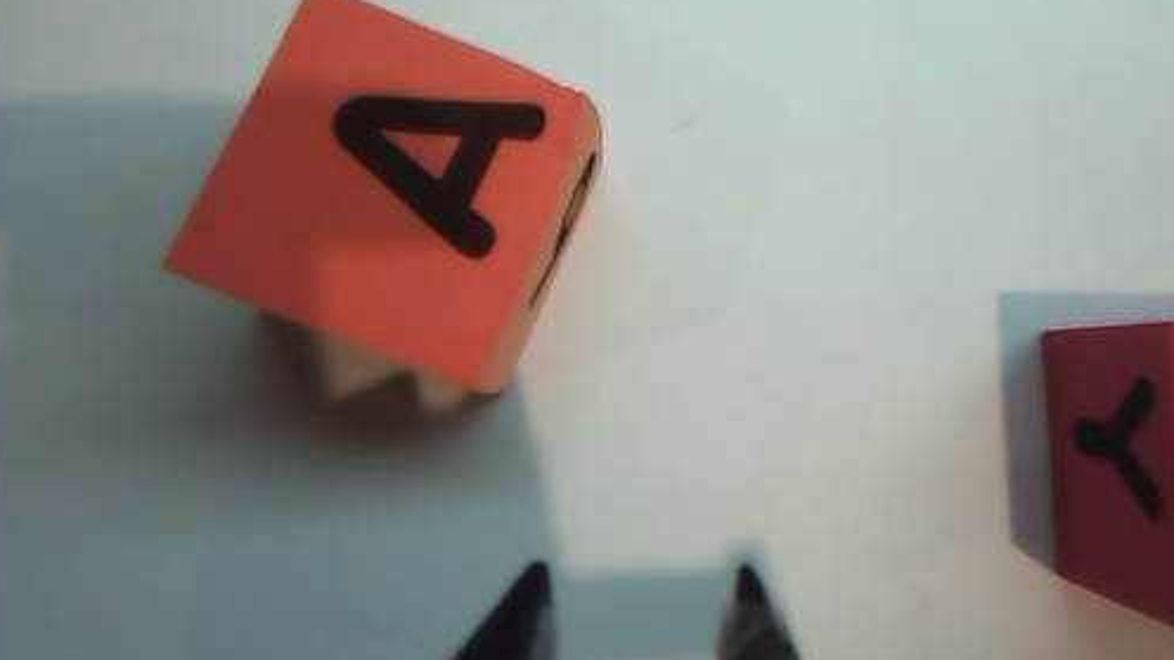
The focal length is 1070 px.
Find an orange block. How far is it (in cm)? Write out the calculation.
Location: (391, 197)
Opposite edges: (332, 334), (454, 42)
Size in the image = √((454 - 332)² + (334 - 42)²) = 316 px
Physical size ≈ 4.9 cm
Distance = focal length × physical size / size in the image = 1070 × 4.9 / 316 = 16.6 cm
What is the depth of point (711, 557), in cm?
21.1
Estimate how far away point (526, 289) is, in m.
0.176
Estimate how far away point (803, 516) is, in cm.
21.5
